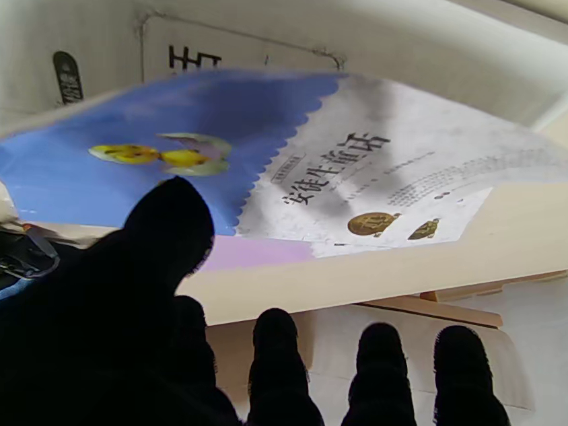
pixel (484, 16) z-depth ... 5 inches
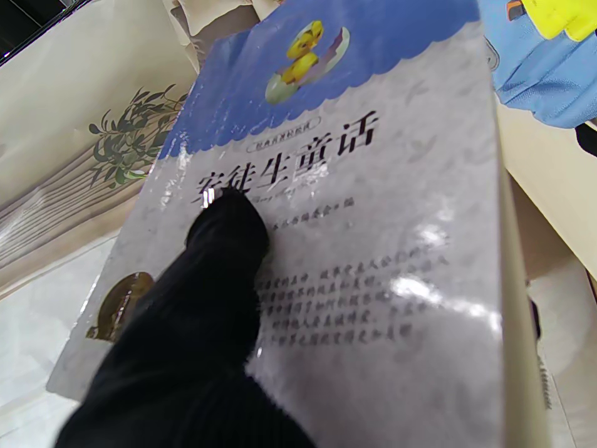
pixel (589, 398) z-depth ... 19 inches
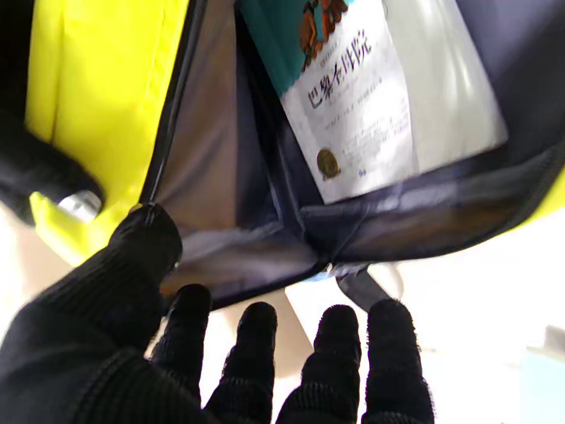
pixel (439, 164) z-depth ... 8 inches
